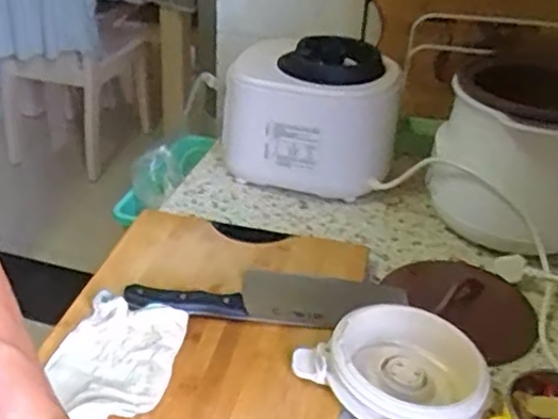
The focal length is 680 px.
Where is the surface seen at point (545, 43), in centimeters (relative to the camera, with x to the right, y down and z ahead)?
(38.6, -24.1, 101.5)

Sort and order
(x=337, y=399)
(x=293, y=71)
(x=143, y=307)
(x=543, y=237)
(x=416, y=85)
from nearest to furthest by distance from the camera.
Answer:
(x=337, y=399)
(x=143, y=307)
(x=543, y=237)
(x=293, y=71)
(x=416, y=85)

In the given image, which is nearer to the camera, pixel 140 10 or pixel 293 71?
pixel 293 71

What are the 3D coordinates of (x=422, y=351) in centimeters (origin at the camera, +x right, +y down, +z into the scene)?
(13.9, 13.8, 67.0)

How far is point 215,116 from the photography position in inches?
47.27

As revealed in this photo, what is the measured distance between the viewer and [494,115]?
2.543 ft

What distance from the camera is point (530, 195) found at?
781 mm

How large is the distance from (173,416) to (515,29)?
2.530 ft

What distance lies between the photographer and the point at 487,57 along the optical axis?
40.25 inches

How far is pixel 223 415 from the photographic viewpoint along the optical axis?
0.60 metres

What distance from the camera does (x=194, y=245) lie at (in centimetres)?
79.7

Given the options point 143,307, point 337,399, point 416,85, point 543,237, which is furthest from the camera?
point 416,85

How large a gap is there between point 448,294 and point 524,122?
203mm

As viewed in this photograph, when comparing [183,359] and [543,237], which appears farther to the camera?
[543,237]

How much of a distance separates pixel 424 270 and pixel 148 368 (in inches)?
14.16

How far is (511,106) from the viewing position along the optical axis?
0.77m

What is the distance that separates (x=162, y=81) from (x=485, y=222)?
206.4 cm

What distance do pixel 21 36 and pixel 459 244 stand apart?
1.83 metres

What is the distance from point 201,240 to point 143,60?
85.07 inches

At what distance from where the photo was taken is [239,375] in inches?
25.15

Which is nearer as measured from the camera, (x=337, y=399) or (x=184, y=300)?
(x=337, y=399)

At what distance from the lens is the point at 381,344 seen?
0.67m

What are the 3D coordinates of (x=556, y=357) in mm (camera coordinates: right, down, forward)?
(286, 153, 720)
